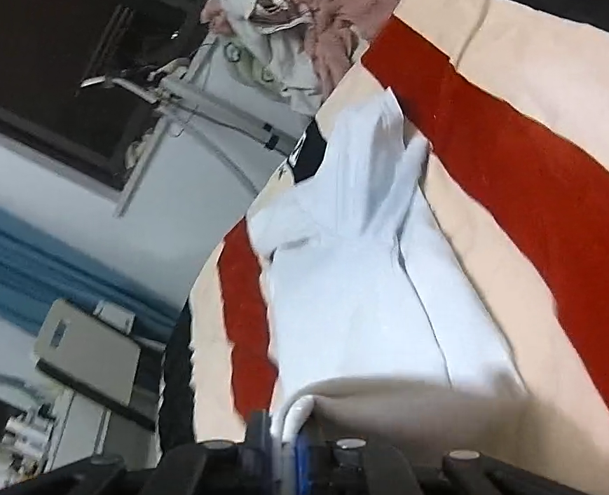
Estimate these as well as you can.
Which one is farther, camera-wise: point <333, 12> or point <486, 261>? Answer in a sentence.
Answer: Point <333, 12> sits farther back.
Find a white garment. Give the pixel, then the depth in centimetres.
Answer: <366, 254>, 50cm
What depth would a depth sensor at the camera report for point <207, 92>, in centimetres? No need to be exact. Tell me briefly.
Answer: About 176cm from the camera.
